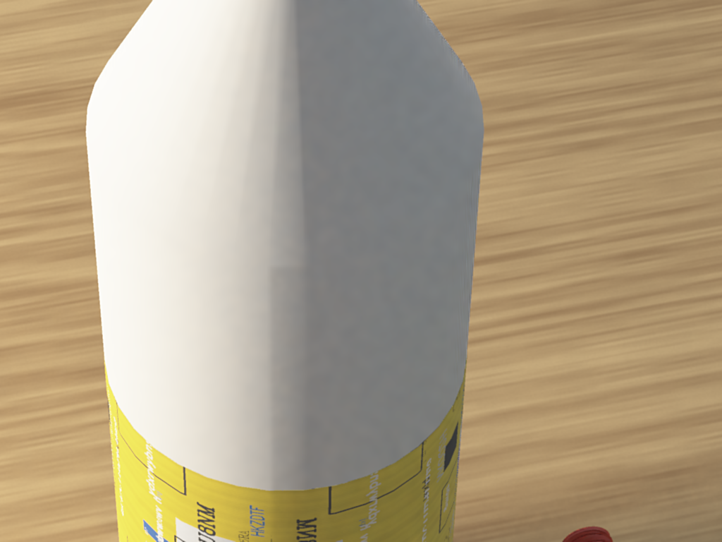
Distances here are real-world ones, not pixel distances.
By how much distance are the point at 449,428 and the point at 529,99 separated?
0.306 meters

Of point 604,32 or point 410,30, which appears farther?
point 604,32

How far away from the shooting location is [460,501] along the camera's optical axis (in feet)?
2.628

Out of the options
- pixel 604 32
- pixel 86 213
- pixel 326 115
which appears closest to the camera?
pixel 326 115

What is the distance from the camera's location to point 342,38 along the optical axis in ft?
1.763

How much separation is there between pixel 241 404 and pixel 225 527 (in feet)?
0.157

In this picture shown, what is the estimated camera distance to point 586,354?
2.760 feet

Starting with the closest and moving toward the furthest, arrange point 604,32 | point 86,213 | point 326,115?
point 326,115, point 86,213, point 604,32

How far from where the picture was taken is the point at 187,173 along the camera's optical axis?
54.9cm

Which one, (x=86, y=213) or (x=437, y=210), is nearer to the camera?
(x=437, y=210)

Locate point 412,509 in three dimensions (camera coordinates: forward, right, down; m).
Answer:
(0.635, 0.012, 0.058)

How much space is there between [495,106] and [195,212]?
14.85 inches

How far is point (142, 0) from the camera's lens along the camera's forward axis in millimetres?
950

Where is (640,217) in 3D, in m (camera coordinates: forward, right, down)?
(0.882, 0.094, -0.018)

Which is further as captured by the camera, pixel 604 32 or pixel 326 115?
pixel 604 32

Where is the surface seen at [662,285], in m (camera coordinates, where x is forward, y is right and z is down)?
(0.862, 0.099, 0.005)

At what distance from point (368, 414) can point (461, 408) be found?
2.04 inches

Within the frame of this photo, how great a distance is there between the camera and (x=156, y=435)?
612 millimetres

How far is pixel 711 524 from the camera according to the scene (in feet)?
2.614

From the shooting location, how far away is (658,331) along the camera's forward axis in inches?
33.40

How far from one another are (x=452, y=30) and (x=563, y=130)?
0.062 metres

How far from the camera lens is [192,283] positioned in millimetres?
562

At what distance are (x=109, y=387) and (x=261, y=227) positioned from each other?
9.8cm
